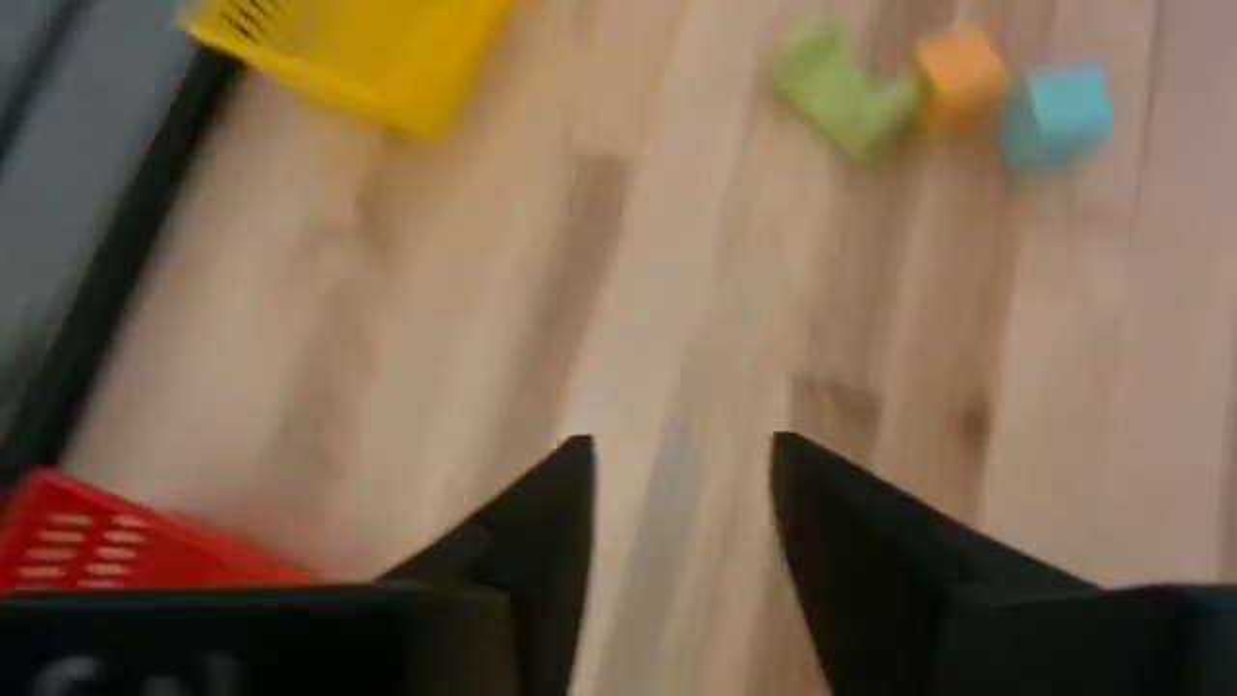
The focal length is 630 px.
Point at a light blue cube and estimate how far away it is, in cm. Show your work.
Position in the image: (1058, 109)
Endpoints: (1045, 68), (1064, 163)
Apparent span = √((1064 − 1045)² + (163 − 68)²) = 97 px
Real span ≈ 4.1 cm
Depth = focal length × real span ÷ apparent span = 630 × 4.1 ÷ 97 = 26.6 cm
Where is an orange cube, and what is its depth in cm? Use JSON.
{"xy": [963, 74], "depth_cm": 26.4}
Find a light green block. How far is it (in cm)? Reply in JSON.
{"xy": [861, 113], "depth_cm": 27.0}
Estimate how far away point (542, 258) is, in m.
0.295
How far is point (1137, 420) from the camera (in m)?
0.252
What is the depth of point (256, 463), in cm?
28.4
